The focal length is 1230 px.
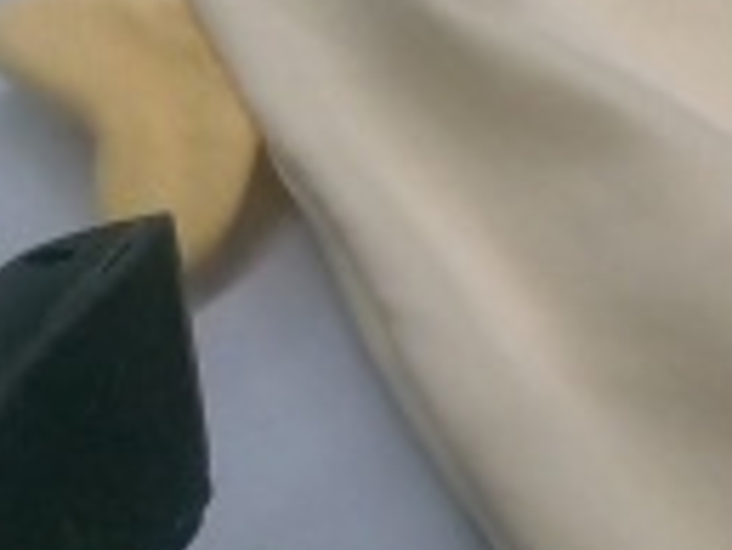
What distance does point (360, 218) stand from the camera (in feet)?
0.560

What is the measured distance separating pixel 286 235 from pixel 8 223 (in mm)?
38

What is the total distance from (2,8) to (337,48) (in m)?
0.046

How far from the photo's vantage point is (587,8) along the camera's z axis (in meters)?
0.183

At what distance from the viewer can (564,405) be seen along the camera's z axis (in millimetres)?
154

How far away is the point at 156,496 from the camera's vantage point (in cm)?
9.9

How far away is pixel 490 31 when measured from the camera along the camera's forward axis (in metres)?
0.170

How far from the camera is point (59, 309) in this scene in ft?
0.293

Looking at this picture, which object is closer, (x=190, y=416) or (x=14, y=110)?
(x=190, y=416)

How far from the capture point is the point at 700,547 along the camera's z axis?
0.467 feet

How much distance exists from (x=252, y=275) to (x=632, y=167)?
5.5 cm

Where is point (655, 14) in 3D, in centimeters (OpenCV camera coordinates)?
(4.3, -3.8, 18.1)

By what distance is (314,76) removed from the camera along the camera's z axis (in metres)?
0.181

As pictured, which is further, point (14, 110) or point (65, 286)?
point (14, 110)

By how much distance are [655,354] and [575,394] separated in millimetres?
11

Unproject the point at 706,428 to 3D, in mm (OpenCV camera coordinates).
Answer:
(43, 19, 149)

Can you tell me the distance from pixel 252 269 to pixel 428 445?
0.036 metres

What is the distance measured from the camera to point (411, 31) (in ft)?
0.581

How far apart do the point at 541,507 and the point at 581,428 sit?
11mm

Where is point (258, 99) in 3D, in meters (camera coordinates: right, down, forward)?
(-0.014, -0.024, 0.179)
